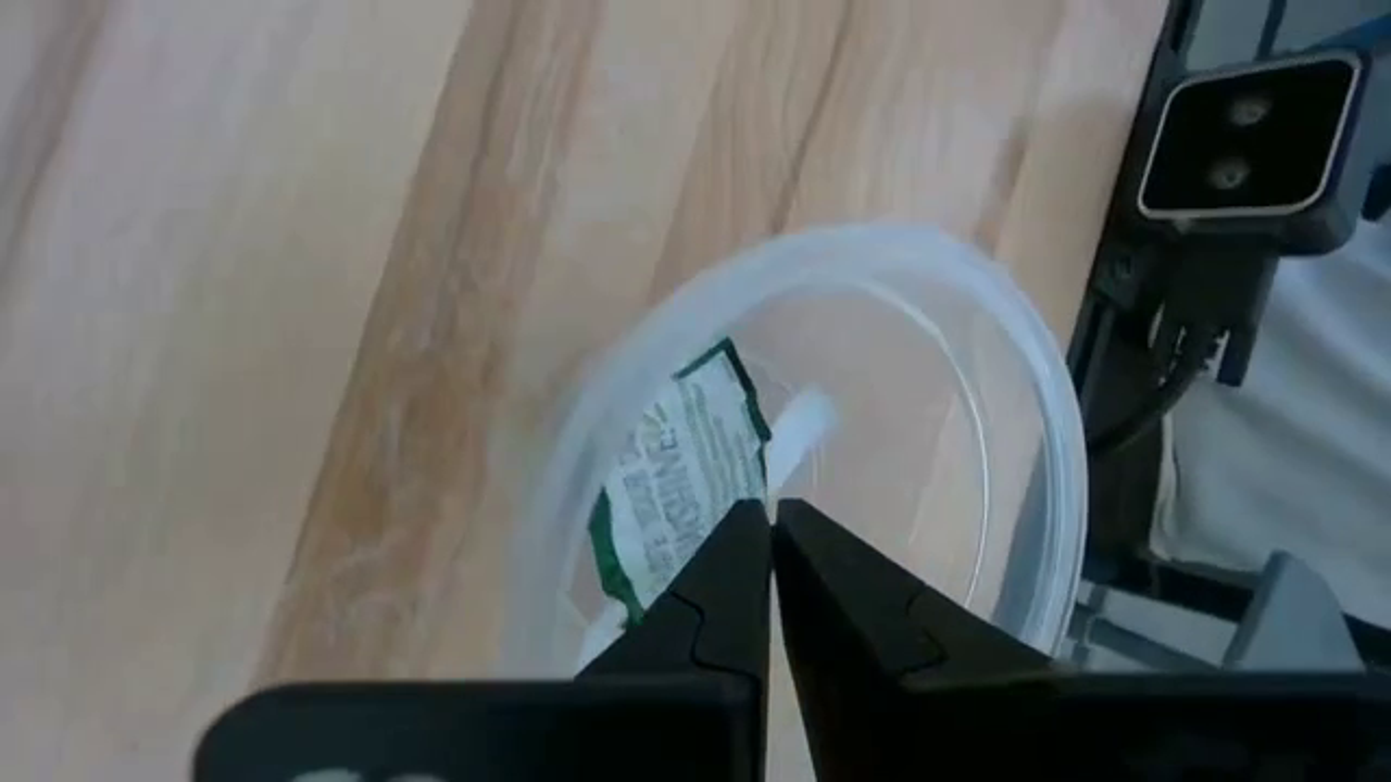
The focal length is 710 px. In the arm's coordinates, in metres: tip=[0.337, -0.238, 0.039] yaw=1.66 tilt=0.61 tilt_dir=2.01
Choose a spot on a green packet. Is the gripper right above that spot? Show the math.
Green packet: at (677, 478)
Spot straight below the gripper: (674, 482)
Offset right in the image ≈ 0.001 m
Offset up in the image ≈ 0.001 m
Image right, in the arm's axes = (cos(yaw), sin(yaw)) = (cos(1.66), sin(1.66)) = (-0.089, 0.996)
Image up, in the arm's axes = (-sin(yaw), cos(yaw)) = (-0.996, -0.089)
Move = offset right × image right + offset up × image up = 0.001 × (-0.089, 0.996) + 0.001 × (-0.996, -0.089) = (-0.001, 0.001) m
Target = tip + move = (0.337, -0.238) + (-0.001, 0.001) = (0.336, -0.237) m
Length of the move = √((-0.001)² + 0.001²) = 0.001 m
Lined up (within 0.02 m)? 0.001 < 0.02, so yes
